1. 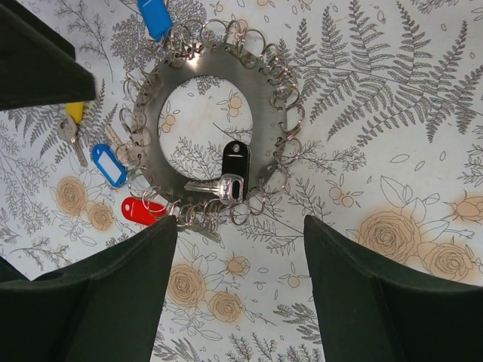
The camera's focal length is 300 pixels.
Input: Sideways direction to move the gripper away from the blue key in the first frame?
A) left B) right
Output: B
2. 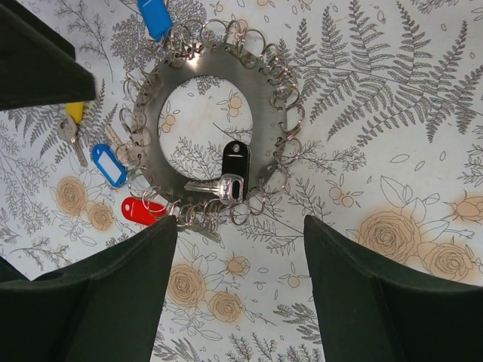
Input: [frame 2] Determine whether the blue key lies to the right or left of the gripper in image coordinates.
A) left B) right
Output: A
